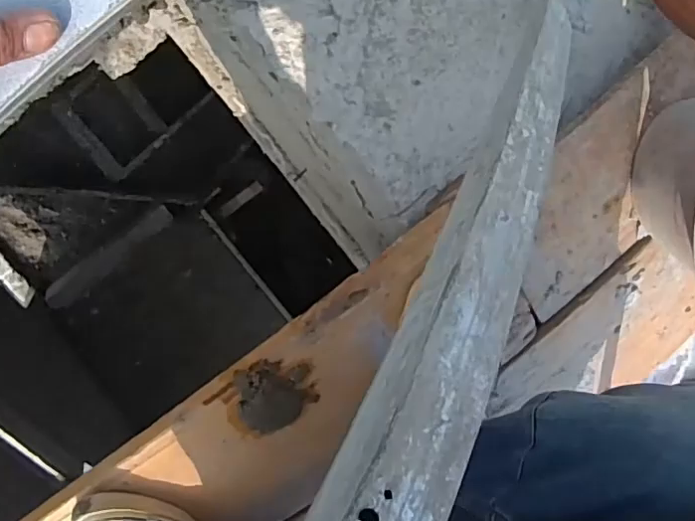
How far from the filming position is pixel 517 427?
357 millimetres

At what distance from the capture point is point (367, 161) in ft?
1.806

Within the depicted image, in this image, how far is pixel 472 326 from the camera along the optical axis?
0.736ft

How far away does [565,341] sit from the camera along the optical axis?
0.644 metres

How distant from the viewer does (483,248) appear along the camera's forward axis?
24.8 centimetres

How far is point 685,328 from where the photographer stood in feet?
2.314

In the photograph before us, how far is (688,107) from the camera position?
1.885 ft

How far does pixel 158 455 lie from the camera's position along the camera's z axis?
22.02 inches

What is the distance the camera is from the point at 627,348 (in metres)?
0.679
